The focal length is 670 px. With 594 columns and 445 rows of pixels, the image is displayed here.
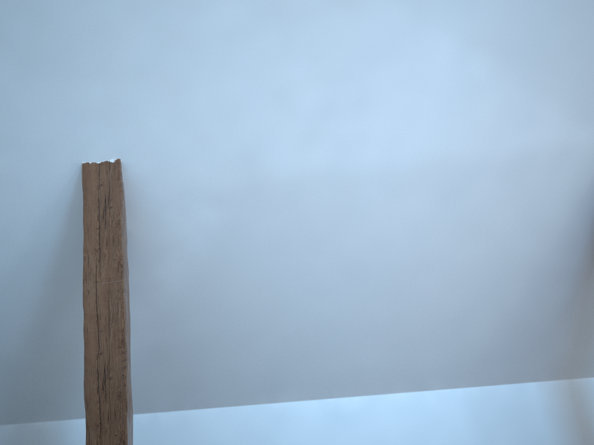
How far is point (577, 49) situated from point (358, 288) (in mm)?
1332

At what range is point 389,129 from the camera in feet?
8.92

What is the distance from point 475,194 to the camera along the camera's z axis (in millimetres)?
2880

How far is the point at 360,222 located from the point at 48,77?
54.0 inches

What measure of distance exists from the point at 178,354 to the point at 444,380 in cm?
126

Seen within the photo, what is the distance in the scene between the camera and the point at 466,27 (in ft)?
8.54

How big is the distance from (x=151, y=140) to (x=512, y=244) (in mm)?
1628

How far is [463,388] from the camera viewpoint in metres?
3.26

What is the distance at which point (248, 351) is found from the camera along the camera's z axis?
302 cm

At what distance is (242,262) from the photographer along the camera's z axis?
2.85 metres

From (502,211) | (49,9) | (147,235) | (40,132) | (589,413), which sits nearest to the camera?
(49,9)

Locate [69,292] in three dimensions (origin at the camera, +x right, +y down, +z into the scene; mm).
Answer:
(-958, 293, 2793)

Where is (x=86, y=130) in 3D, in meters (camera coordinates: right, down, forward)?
(-0.81, -0.35, 2.55)

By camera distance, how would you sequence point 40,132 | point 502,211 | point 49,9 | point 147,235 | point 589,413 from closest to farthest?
point 49,9 < point 40,132 < point 147,235 < point 502,211 < point 589,413

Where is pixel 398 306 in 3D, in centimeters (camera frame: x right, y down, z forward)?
(45, 38, 304)

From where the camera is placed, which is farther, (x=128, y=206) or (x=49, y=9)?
(x=128, y=206)

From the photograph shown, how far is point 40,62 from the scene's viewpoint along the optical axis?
7.98ft

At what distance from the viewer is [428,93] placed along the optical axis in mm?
2681

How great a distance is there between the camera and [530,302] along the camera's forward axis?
3.12 m

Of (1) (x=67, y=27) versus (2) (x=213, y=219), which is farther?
(2) (x=213, y=219)

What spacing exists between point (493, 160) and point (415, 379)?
1.10 meters

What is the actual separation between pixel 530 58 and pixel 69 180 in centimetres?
190

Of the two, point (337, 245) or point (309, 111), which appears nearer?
point (309, 111)
